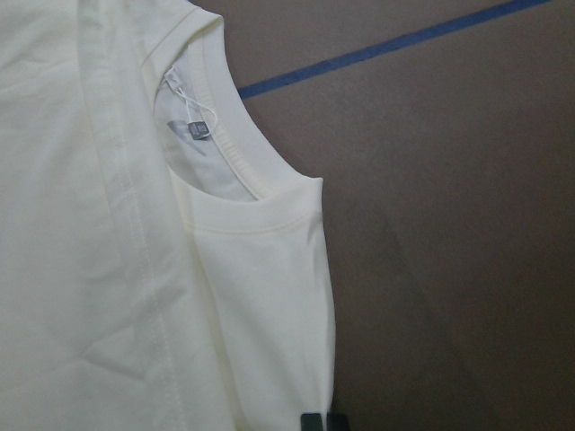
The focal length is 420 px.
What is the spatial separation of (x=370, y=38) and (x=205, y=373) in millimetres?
242

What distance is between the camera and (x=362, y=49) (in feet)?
0.948

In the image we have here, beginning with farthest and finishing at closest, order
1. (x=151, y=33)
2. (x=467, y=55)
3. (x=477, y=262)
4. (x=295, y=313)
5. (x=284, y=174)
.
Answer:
1. (x=151, y=33)
2. (x=467, y=55)
3. (x=284, y=174)
4. (x=477, y=262)
5. (x=295, y=313)

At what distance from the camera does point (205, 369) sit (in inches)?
7.78

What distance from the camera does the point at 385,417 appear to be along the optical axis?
0.197 metres

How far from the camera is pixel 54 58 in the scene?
1.044 ft

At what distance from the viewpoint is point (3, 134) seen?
11.48 inches

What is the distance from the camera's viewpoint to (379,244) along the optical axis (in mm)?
232

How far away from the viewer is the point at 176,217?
0.763 feet

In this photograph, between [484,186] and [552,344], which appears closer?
[552,344]

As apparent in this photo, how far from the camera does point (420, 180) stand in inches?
9.66

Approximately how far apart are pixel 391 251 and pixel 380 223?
0.059ft

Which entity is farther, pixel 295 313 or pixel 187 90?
pixel 187 90

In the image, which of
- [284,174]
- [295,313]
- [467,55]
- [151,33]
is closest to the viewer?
[295,313]

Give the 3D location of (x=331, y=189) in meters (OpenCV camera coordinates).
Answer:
(0.025, -0.015, 0.250)

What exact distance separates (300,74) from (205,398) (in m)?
0.210

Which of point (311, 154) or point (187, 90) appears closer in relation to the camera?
point (311, 154)

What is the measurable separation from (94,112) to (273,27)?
141 millimetres

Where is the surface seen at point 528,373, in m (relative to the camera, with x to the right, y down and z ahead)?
(0.115, 0.077, 0.199)

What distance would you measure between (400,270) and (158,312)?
0.130 meters

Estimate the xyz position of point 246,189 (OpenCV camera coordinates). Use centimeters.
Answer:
(-2.5, -1.5, 24.7)

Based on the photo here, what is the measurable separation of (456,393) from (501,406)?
0.067 feet

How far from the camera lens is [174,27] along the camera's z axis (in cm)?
31.8
